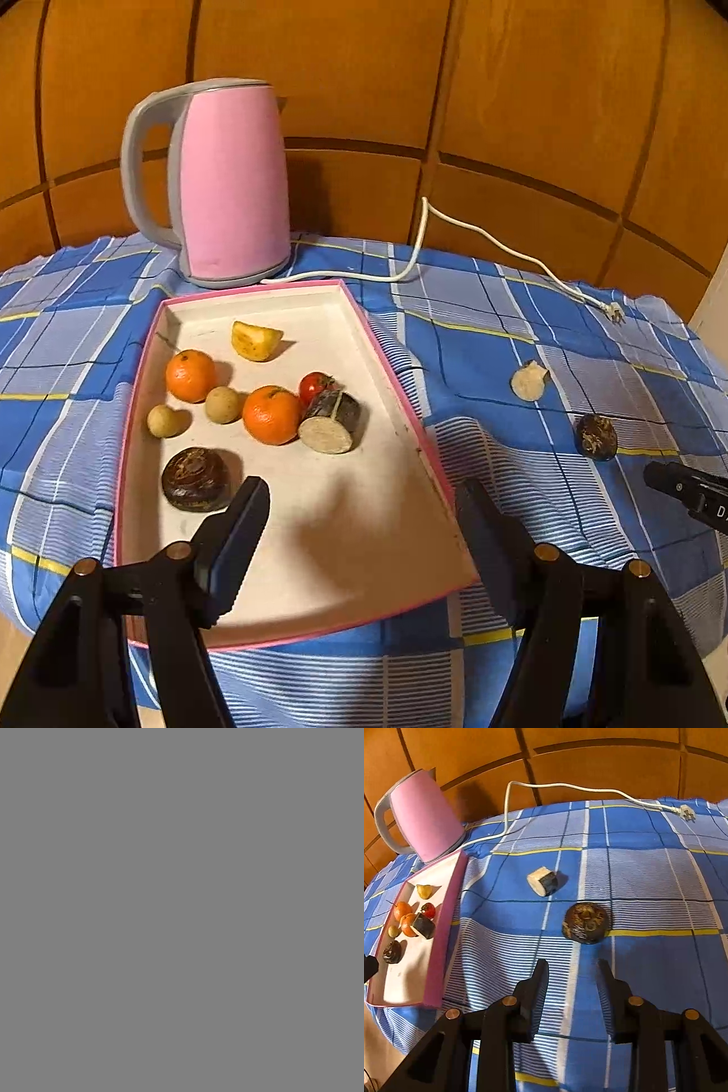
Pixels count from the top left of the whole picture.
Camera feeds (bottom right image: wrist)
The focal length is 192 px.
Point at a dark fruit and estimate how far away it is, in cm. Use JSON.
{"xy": [586, 922], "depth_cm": 18.6}
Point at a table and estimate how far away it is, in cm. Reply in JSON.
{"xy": [670, 883], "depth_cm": 22.9}
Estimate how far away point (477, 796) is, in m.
0.429
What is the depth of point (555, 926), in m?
0.216
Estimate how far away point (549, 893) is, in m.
0.249
